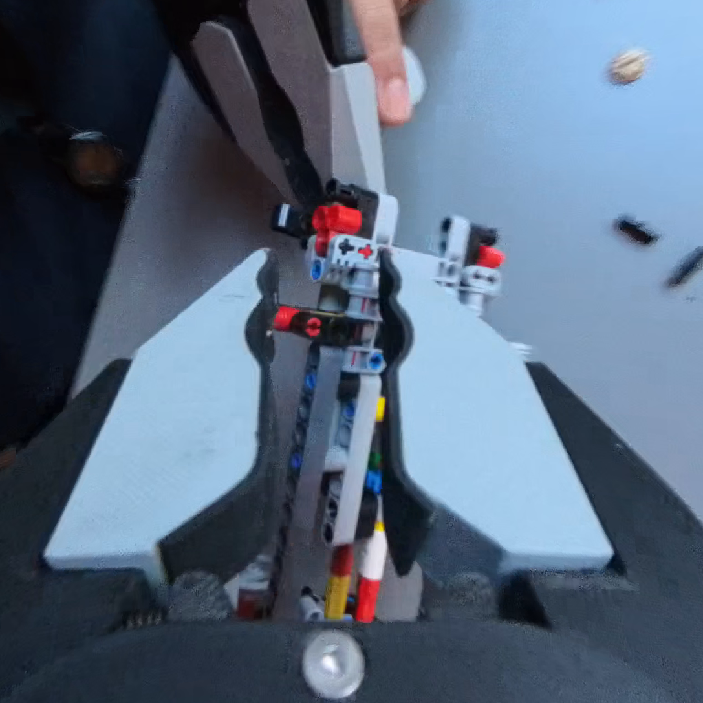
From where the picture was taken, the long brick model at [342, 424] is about 6.2 inches away.
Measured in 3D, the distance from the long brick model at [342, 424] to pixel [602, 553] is 3.8 inches.
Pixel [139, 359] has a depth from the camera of 3.7 inches.
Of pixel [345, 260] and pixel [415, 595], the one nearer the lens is pixel [345, 260].
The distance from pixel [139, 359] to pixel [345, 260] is 2.8 inches.
